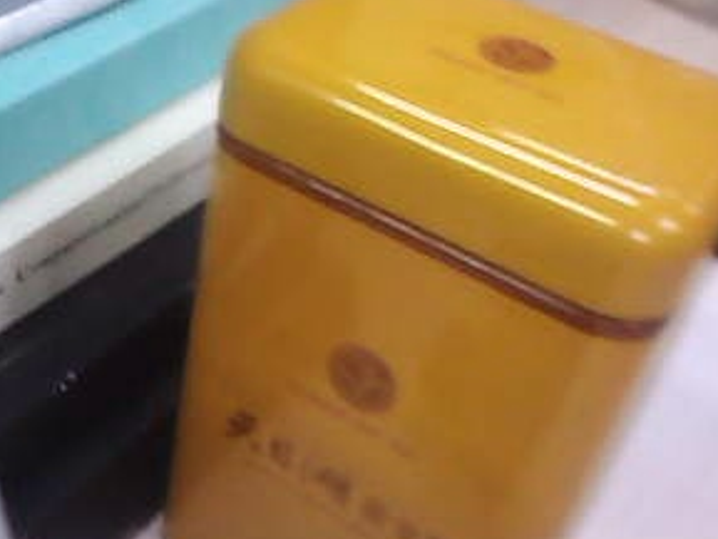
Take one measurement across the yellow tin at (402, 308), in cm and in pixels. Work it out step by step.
True span ≈ 7.8 cm
Edges: (211, 206), (614, 422)
Span in the image = √((614 − 211)² + (422 − 206)²) = 457 px
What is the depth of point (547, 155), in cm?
16.7
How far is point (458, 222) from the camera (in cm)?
17.2
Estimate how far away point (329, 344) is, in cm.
20.2
